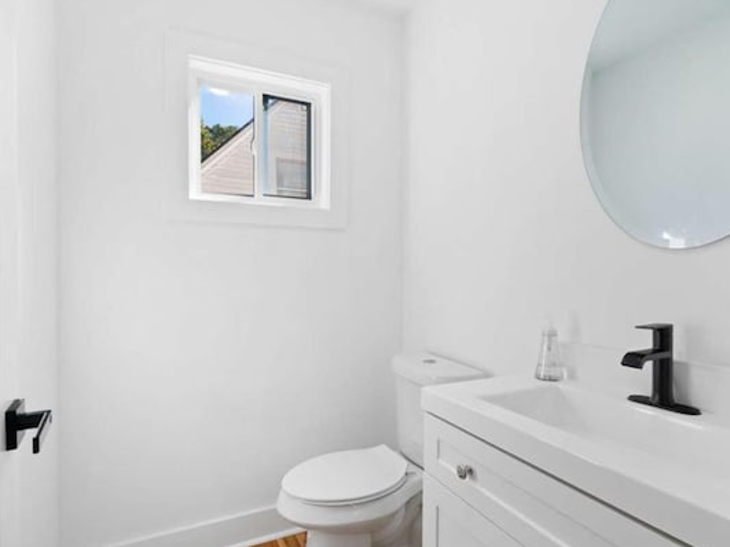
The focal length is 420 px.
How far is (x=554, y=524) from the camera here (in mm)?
757

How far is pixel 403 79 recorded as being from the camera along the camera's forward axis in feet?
6.80

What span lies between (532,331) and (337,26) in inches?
62.2

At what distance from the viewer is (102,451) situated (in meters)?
1.53

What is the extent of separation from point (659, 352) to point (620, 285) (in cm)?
23

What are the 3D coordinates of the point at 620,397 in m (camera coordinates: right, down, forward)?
(0.63, 0.31, 1.05)

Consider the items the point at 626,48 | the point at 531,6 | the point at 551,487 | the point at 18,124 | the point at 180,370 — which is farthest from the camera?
the point at 180,370

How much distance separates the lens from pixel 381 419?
80.6 inches

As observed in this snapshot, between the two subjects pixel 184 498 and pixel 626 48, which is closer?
pixel 626 48

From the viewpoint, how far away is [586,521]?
698mm

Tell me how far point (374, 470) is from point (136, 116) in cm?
157

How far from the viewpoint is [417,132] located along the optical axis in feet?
6.43

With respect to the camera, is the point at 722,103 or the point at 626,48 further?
the point at 626,48

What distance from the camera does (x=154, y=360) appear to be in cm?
161

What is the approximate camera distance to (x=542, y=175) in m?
1.33

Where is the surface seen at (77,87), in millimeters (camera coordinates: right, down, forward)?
(-1016, -659, 1490)

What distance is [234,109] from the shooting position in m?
1.88

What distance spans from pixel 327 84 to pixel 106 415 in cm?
163

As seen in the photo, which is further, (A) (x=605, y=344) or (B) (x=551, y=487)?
(A) (x=605, y=344)

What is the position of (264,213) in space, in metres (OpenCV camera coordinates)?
(-0.42, -0.25, 1.79)

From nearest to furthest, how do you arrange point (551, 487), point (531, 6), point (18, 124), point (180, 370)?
point (551, 487)
point (18, 124)
point (531, 6)
point (180, 370)

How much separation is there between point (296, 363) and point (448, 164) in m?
1.07

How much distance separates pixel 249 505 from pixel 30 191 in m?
1.42
